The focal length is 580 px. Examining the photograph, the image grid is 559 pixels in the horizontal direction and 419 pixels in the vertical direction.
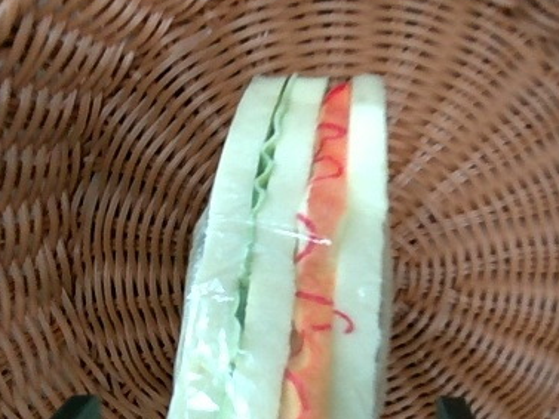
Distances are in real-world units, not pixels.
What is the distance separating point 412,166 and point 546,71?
61 mm

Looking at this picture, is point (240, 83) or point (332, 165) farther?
point (240, 83)

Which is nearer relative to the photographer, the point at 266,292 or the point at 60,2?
the point at 266,292

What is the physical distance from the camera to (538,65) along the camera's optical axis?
0.691 ft

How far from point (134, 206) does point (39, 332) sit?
60 mm

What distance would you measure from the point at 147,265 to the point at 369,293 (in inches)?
4.37

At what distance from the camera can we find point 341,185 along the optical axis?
16.7 cm

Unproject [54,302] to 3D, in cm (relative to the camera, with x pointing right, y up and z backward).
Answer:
(-8.8, -3.7, -23.0)

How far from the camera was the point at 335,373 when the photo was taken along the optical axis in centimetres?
14.0

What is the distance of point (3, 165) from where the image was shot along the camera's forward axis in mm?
204

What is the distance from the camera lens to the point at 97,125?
22.3 cm

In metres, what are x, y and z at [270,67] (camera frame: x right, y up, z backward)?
(-0.003, 0.053, -0.217)

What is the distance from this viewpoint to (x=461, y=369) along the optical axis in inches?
9.11

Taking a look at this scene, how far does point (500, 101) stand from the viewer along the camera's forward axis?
213 mm

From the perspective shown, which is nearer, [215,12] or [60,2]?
[60,2]

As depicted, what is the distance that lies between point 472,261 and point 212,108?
0.117 m

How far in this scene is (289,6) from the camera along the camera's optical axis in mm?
215

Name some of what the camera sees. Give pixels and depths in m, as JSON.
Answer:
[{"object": "sandwich", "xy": [289, 348], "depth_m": 0.141}]
